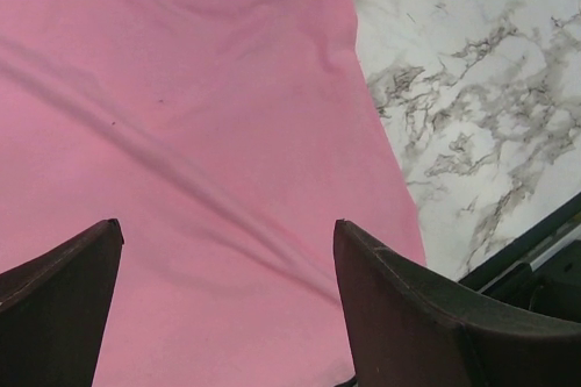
Query: How far does the arm still need to advance before the fingertips are even with the pink fabric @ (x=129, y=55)?
Result: About 18.8 centimetres.
Query: Quick one: lateral offset from the jaws to the pink fabric?
Result: 7.5 centimetres to the left.
